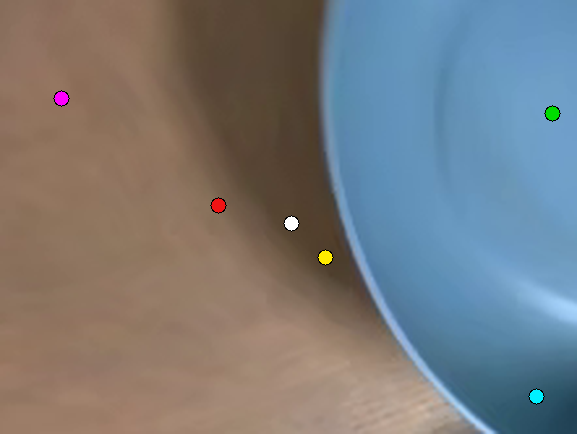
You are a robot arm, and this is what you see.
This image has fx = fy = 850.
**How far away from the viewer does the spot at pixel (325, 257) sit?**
241 mm

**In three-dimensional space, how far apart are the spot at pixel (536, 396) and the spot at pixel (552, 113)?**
86 mm

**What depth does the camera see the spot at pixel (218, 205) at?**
237 mm

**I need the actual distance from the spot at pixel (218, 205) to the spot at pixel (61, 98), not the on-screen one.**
49 mm

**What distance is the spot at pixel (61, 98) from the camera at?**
233 mm

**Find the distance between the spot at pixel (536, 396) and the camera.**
232 mm

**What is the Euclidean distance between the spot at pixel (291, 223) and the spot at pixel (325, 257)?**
14 mm

